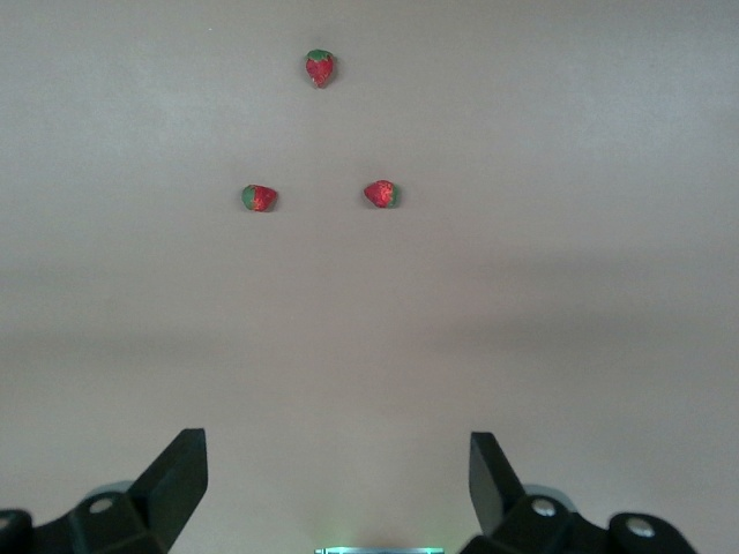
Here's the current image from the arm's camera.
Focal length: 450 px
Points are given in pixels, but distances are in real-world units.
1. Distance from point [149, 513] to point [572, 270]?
Approximately 54.5 cm.
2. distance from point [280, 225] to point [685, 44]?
Approximately 50.2 cm.
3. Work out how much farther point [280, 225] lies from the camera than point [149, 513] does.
Approximately 43.7 cm.
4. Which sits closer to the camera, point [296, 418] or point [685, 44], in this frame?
Point [685, 44].
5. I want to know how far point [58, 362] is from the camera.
Approximately 60.2 cm.
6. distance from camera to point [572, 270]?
Approximately 55.8 cm.
